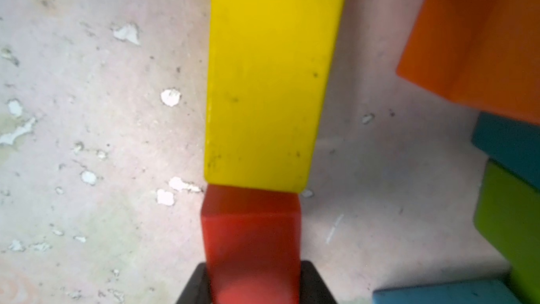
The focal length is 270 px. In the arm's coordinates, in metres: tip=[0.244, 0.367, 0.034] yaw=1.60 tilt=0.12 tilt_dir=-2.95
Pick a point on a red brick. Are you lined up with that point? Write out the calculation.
Red brick: at (251, 244)
Going straight down, the gripper lands at: (247, 269)
Gap right in the picture ≈ 0.001 m
Gap up in the picture ≈ 0.021 m
Picture right, in the arm's axes = (cos(yaw), sin(yaw)) = (cos(1.60), sin(1.60)) = (-0.029, 1.000)
Picture up, in the arm's axes = (-sin(yaw), cos(yaw)) = (-1.000, -0.029)
Move = gap right × picture right + gap up × picture up = 0.001 × (-0.029, 1.000) + 0.021 × (-1.000, -0.029) = (-0.021, 0.000) m
New position = tip + move = (0.244, 0.367) + (-0.021, 0.000) = (0.223, 0.367) m
Length of the move = √((-0.021)² + 0.000²) = 0.021 m
Lined up (within 0.02 m)? 0.021 ≥ 0.02, so no
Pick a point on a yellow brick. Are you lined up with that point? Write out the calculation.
Yellow brick: at (276, 52)
Going straight down, the gripper lands at: (247, 269)
Gap right in the picture ≈ 0.006 m
Gap up in the picture ≈ 0.073 m
Picture right, in the arm's axes = (cos(yaw), sin(yaw)) = (cos(1.60), sin(1.60)) = (-0.029, 1.000)
Picture up, in the arm's axes = (-sin(yaw), cos(yaw)) = (-1.000, -0.029)
Move = gap right × picture right + gap up × picture up = 0.006 × (-0.029, 1.000) + 0.073 × (-1.000, -0.029) = (-0.073, 0.004) m
New position = tip + move = (0.244, 0.367) + (-0.073, 0.004) = (0.171, 0.371) m
Length of the move = √((-0.073)² + 0.004²) = 0.073 m
Lined up (within 0.02 m)? 0.073 ≥ 0.02, so no
